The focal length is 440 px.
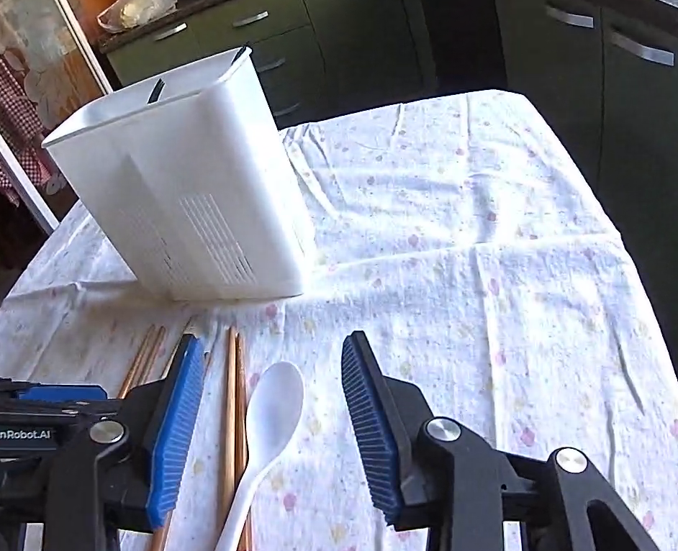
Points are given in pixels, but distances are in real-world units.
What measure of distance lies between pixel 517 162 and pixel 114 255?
39.0cm

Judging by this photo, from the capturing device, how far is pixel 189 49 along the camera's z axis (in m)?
1.59

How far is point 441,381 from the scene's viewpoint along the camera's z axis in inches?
9.13

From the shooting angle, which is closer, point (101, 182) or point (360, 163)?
point (101, 182)

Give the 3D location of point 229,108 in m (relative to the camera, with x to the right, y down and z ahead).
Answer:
(-0.053, -0.083, 0.205)

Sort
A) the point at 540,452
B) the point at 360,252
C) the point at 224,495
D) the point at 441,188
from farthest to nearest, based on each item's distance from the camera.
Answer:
the point at 441,188 → the point at 360,252 → the point at 224,495 → the point at 540,452

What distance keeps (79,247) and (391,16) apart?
1.66 meters

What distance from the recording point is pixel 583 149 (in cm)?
72.4

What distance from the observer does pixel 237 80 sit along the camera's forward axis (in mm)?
206

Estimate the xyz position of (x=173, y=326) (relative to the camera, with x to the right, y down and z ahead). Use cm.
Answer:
(-12.2, 3.9, 31.3)

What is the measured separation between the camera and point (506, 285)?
0.26 metres

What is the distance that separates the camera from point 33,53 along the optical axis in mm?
1088

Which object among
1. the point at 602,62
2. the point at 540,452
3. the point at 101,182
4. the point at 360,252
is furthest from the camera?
the point at 602,62

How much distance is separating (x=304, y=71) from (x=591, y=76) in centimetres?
139.8

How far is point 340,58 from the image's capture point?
1.73 m

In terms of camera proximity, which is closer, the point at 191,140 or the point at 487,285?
the point at 191,140

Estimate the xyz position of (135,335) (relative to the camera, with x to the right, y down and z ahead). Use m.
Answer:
(-0.155, 0.049, 0.316)

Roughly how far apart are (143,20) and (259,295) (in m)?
1.79

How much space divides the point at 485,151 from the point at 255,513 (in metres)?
0.33

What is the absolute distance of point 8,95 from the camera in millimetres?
960

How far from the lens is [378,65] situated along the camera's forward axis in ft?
5.82

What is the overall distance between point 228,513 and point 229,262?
0.516ft

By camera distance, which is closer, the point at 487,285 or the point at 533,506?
the point at 533,506
